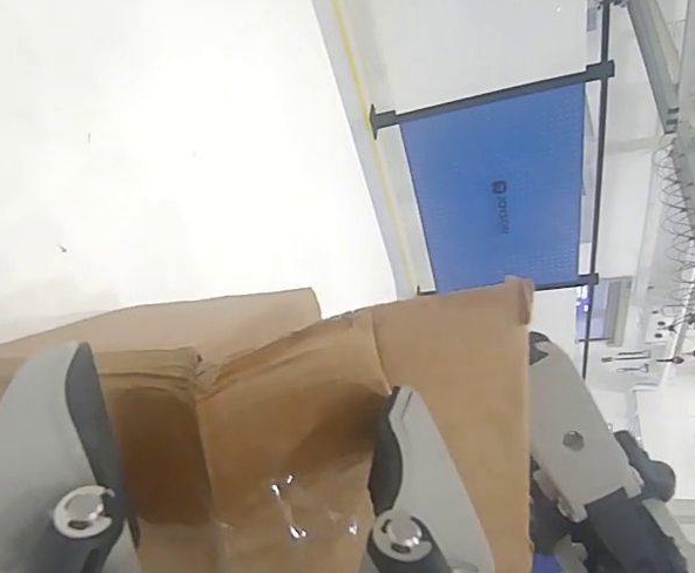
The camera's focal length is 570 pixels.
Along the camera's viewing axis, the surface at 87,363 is 10.7 cm out.
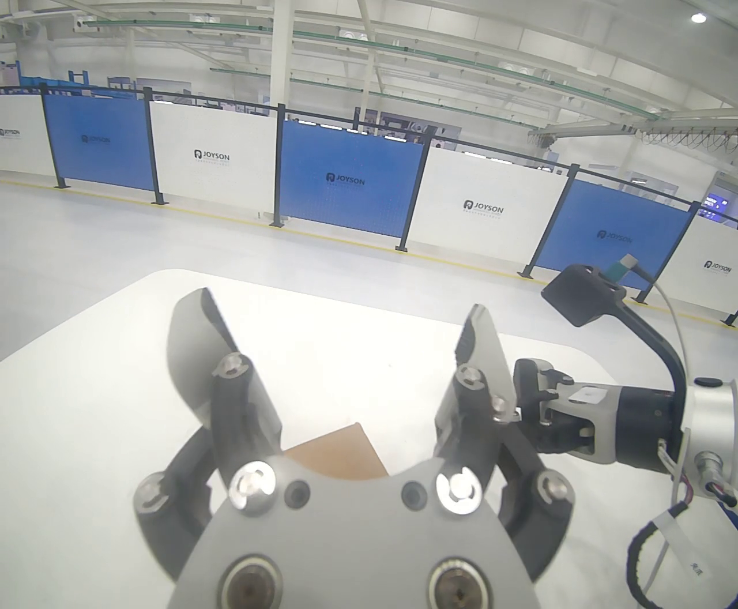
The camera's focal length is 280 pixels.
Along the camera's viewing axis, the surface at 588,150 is 478.7 cm out.
